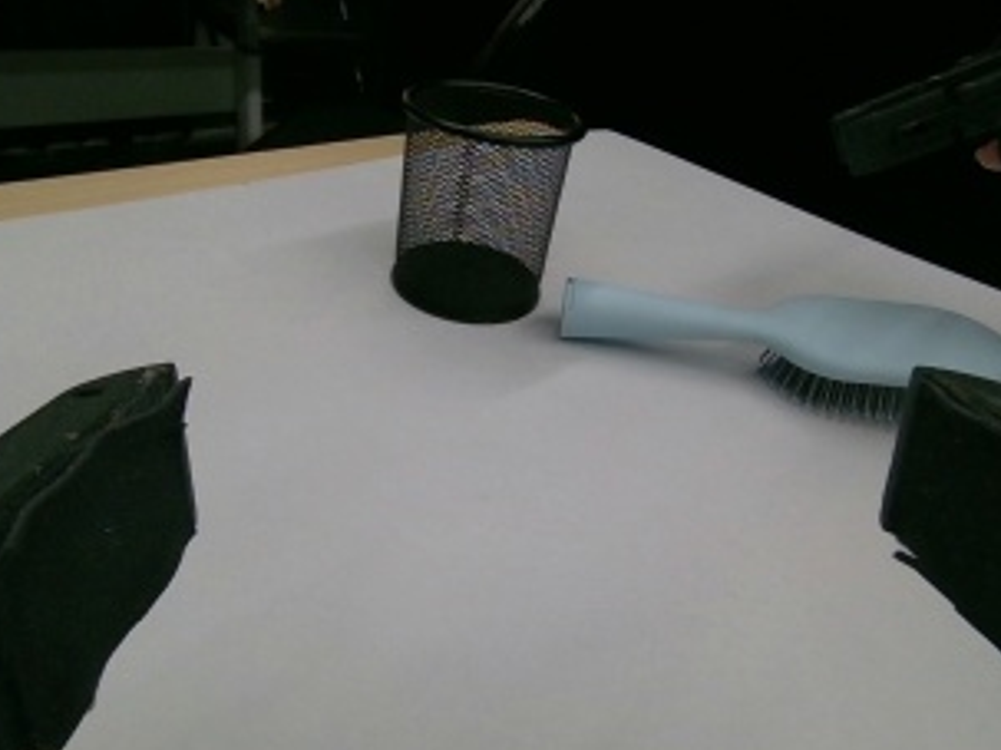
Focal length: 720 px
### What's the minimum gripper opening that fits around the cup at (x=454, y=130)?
About 7.6 cm

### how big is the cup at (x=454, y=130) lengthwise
About 12.5 cm

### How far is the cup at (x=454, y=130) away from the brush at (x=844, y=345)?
About 20.5 cm

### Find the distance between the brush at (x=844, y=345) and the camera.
About 33.6 cm

